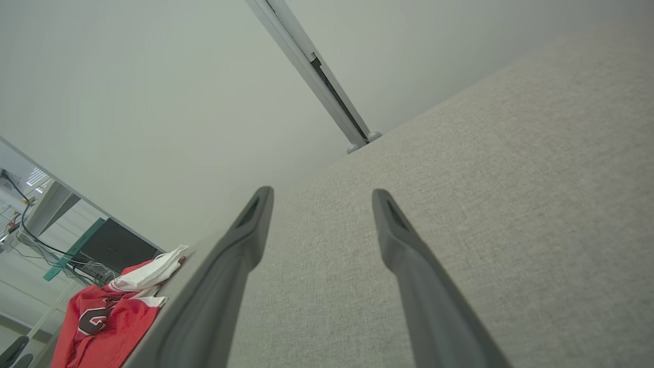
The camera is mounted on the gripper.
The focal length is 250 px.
Give the depth of pixel column 416, row 212 relative to the camera. (Unit: mm) Roughly is fine. Leave out the unit. 231
Tell me if pixel column 101, row 235 is farther away than pixel column 142, row 196. Yes or no? Yes
Nearer to camera: pixel column 49, row 121, or pixel column 549, row 270? pixel column 549, row 270
Looking at this photo, what's the depth of pixel column 423, row 155, in mm? Roughly is fine. Leave out the unit. 287
Using depth, how far is pixel column 101, row 235 from pixel column 416, row 212, in mm? Roughly is fine. Leave out the unit. 2342
What's the distance from my viewpoint to pixel column 132, row 185, in mm? Roughly is fine. Leave out the unit. 871
How long would a straight line from pixel column 49, row 121 to pixel column 132, row 185 be, in mm? Roughly is fine. Leave out the unit. 299
